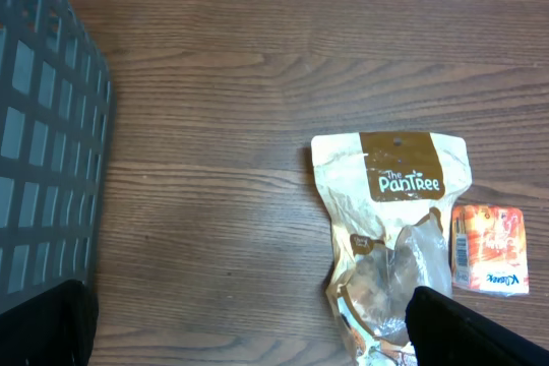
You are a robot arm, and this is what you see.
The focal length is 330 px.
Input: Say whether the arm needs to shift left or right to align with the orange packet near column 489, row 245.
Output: Pretty sure it's right.
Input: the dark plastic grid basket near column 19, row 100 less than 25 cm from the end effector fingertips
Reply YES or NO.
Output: YES
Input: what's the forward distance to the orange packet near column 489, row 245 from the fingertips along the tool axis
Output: Roughly 16.6 cm ahead of the tips.
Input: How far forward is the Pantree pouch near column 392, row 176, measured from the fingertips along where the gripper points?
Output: I'd say 18.5 cm.
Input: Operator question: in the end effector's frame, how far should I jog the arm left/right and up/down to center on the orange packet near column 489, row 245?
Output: The sideways and vertical offset from the gripper's axis to the orange packet near column 489, row 245 is 21.4 cm to the right and 10.4 cm down.
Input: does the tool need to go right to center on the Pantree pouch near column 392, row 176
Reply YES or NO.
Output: YES
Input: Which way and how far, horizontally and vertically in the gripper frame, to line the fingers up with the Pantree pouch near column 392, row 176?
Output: Move the gripper 12.4 cm to the right and 4.6 cm down.
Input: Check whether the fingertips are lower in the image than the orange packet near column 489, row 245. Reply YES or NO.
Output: YES.
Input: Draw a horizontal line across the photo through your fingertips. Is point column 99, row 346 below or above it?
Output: In the photo, point column 99, row 346 is below the fingertips.
